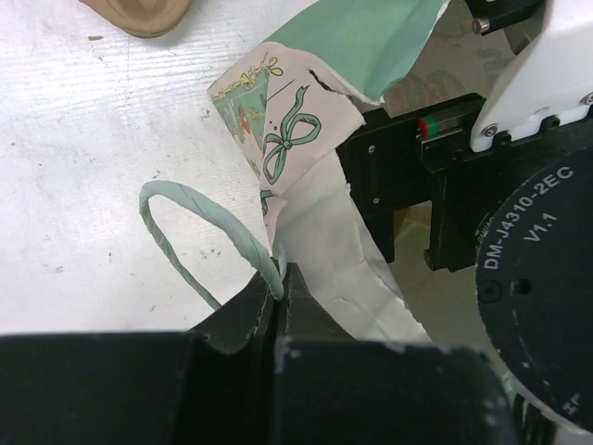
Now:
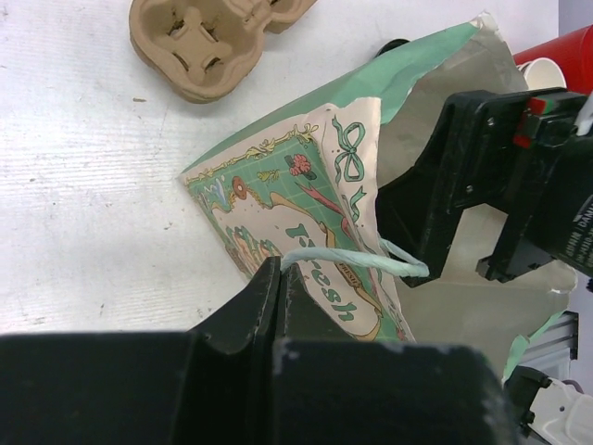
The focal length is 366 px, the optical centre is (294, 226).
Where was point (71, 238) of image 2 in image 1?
[66, 196]
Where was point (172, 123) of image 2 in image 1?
[138, 60]
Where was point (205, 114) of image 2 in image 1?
[173, 42]
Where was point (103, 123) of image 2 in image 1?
[64, 73]
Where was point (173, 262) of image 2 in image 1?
[168, 209]
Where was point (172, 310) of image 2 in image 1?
[176, 253]
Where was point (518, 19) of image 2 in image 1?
out of view
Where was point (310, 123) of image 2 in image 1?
moved
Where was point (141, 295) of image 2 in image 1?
[143, 242]
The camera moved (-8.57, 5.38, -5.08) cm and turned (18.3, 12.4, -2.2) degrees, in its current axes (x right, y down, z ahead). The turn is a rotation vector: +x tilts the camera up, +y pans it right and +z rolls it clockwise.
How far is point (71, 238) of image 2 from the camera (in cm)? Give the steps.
Same point in image 1: (66, 196)
Lens distortion: small
With the camera's turn undone = (66, 196) rotated by (-18.3, -12.4, 2.2) degrees = (-72, 308)
Disparity in x = -72 - 71 = -143 px
Pixels from centre = -72 - 294 = -366 px
Depth = (focal length * move right - pixels from centre * move ahead) / disparity = (366 * (-8.57) - (-366) * (-5.08)) / (-143) = (-3136.62 - 1859.28) / (-143) = -4995.9 / (-143) = 34.9 cm
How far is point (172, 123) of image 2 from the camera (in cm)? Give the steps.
Same point in image 1: (138, 60)
Lens distortion: small
With the camera's turn undone = (138, 60) rotated by (-18.3, -12.4, 2.2) degrees = (59, 169)
Disparity in x = 59 - 172 = -113 px
Pixels from centre = 59 - 294 = -235 px
Depth = (focal length * move right - pixels from centre * move ahead) / disparity = (366 * (-8.57) - (-235) * (-5.08)) / (-113) = (-3136.62 - 1193.8) / (-113) = -4330.42 / (-113) = 38.3 cm
